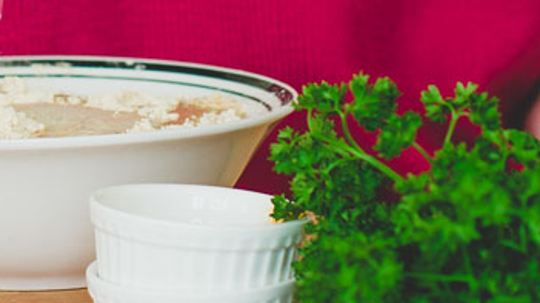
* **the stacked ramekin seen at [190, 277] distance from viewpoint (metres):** 1.022
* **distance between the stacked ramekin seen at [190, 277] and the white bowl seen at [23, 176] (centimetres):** 10.5
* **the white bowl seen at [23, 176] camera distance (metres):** 1.104
